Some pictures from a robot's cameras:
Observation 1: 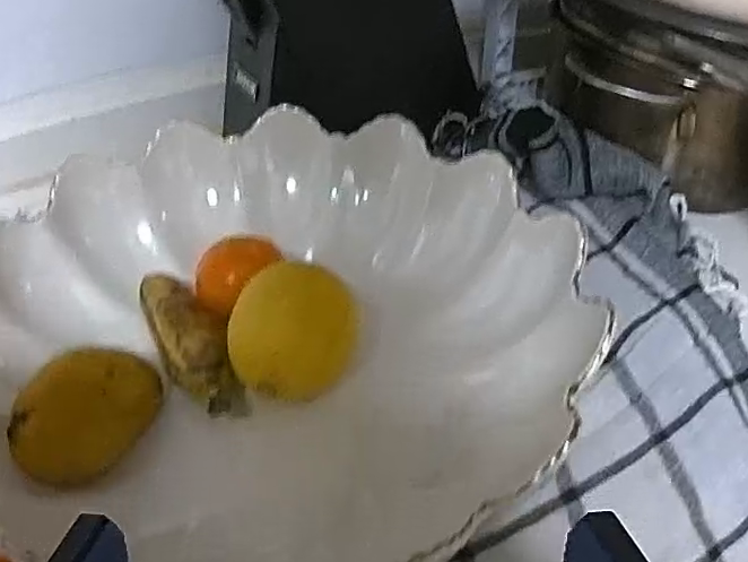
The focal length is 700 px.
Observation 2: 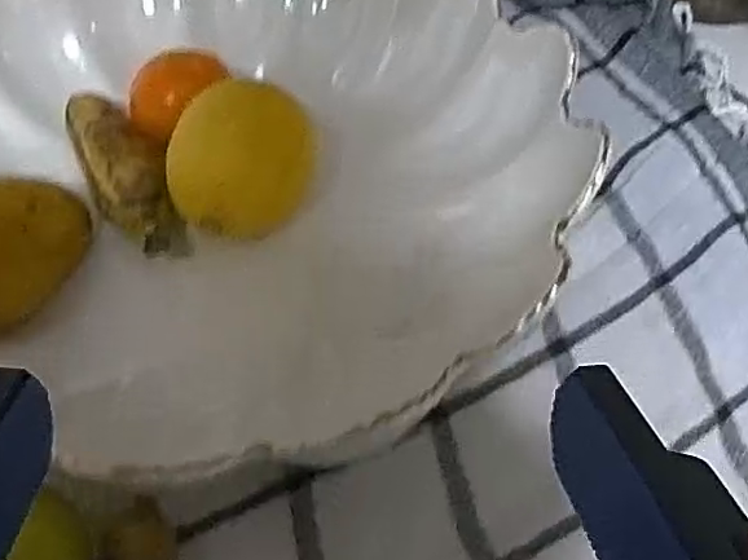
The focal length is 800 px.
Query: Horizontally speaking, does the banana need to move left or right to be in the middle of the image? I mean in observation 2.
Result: Right
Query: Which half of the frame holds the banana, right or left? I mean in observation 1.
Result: Left
